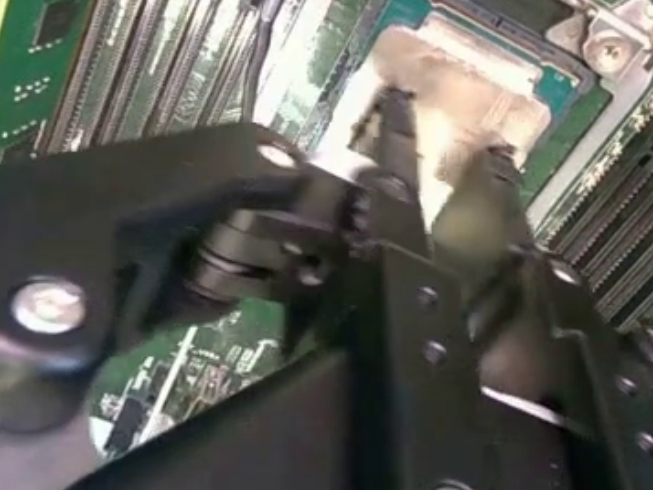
farther from camera: the spot at pixel (544, 346) or the spot at pixel (53, 128)?

spot at pixel (53, 128)

Distance between the spot at pixel (646, 468) and the spot at pixel (485, 247) please
Report lengths in cm. Digits only.

5.8

Does the spot at pixel (485, 247) sit beyond the 5.7 cm mark from the camera? (Y/N)

Y

